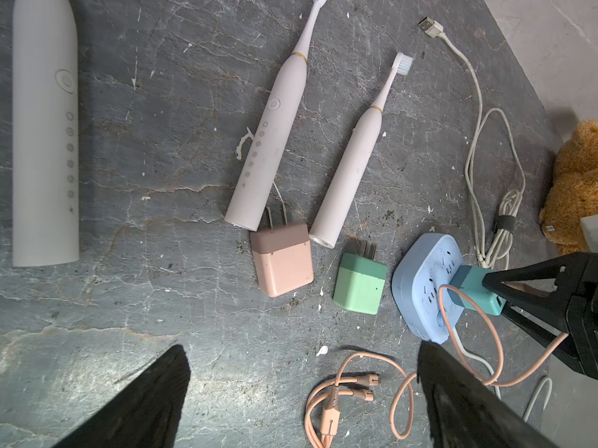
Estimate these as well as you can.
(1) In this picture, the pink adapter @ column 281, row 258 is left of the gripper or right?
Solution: left
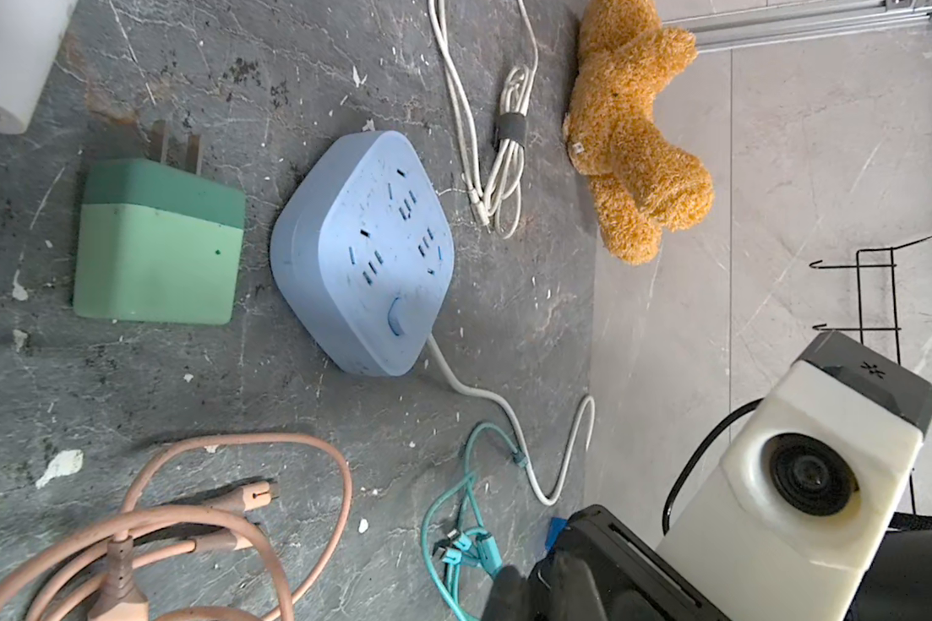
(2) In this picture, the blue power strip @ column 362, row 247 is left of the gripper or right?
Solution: left
